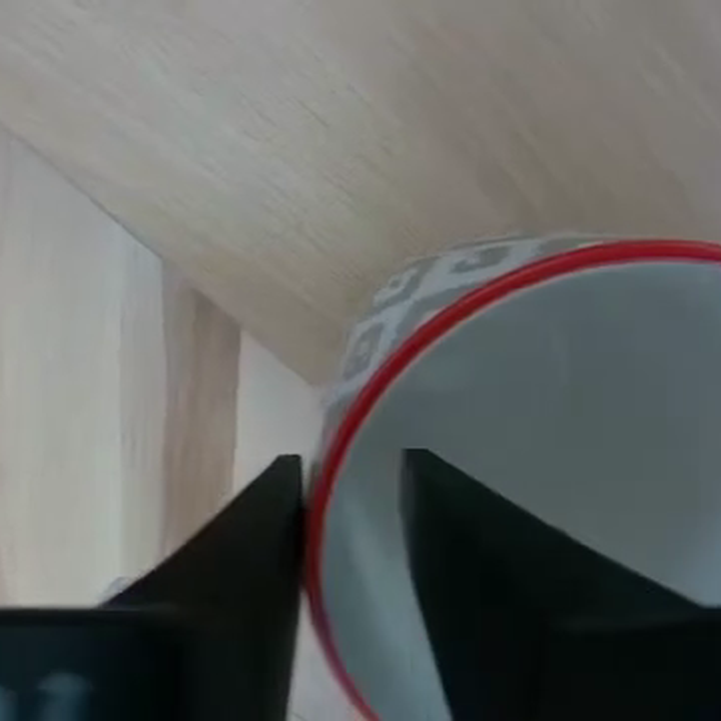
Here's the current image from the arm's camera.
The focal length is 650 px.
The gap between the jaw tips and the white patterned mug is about 6 centimetres.
